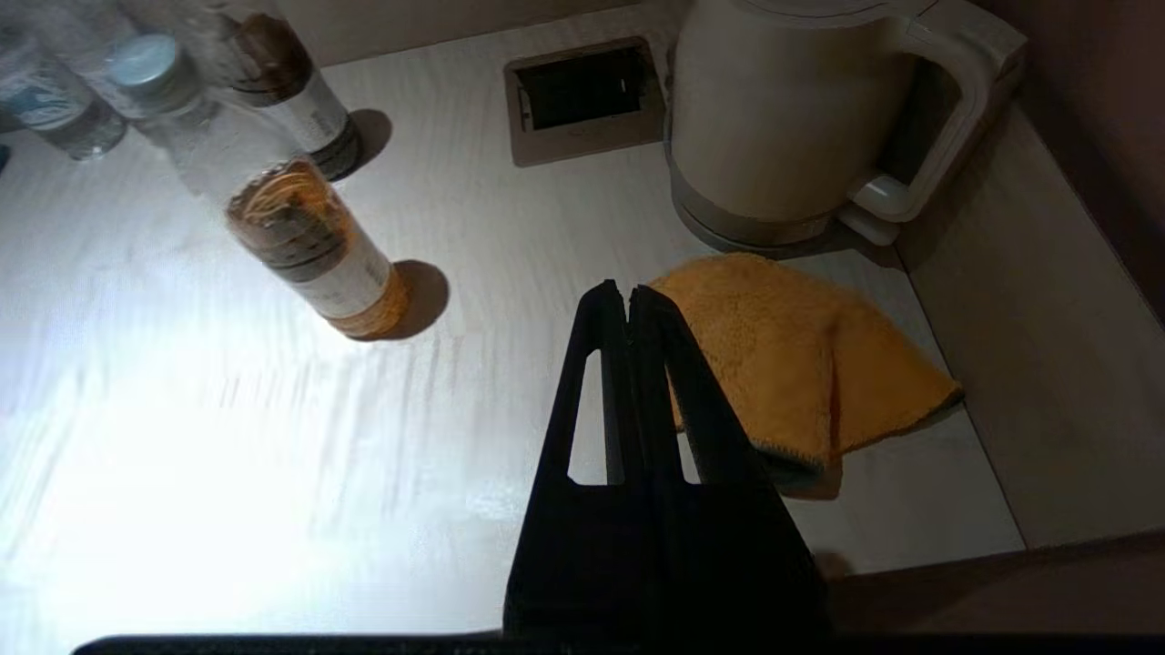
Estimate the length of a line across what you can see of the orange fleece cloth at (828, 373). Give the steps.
Physical size ≈ 13.8 cm
Opposite edges: (753, 255), (872, 441)
Size in pixels = √((872 − 753)² + (441 − 255)²) = 221 px
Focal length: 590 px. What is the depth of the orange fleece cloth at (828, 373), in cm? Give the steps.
Distance = focal length × physical size / size in pixels = 590 × 13.8 / 221 = 36.8 cm
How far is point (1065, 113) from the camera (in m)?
0.272
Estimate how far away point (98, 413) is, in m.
0.446
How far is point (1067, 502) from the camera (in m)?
0.302
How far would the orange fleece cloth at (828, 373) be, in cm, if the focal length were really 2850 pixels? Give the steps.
Distance = focal length × physical size / size in pixels = 2850 × 13.8 / 221 = 178.0 cm
